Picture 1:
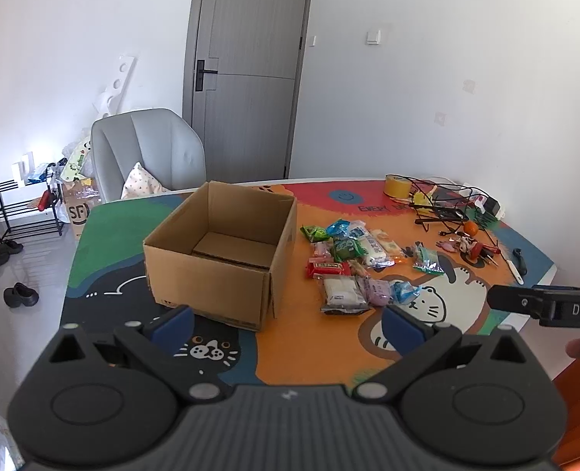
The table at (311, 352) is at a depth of 326mm.
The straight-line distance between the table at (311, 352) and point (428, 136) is 1115mm.
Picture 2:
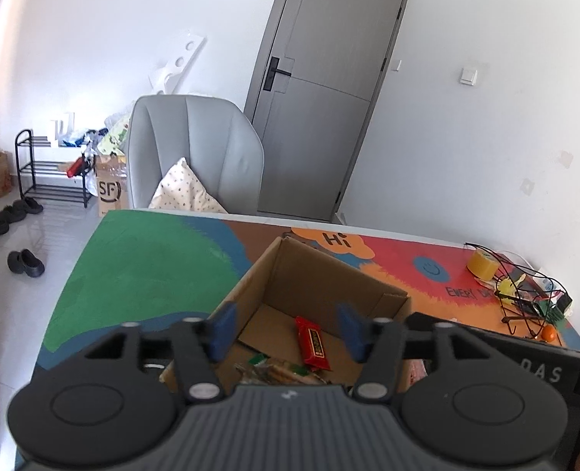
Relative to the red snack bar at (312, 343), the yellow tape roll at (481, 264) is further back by 300mm.
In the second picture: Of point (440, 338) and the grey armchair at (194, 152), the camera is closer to point (440, 338).
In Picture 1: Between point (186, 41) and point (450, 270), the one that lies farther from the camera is point (186, 41).
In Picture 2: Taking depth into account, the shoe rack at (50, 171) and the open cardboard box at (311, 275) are 2154mm apart.
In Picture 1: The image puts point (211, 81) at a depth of 1774mm.
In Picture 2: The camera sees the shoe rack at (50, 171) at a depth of 1475mm.
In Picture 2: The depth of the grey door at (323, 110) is 1846mm.
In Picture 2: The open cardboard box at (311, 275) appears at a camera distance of 309mm.
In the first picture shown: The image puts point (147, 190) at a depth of 908mm.
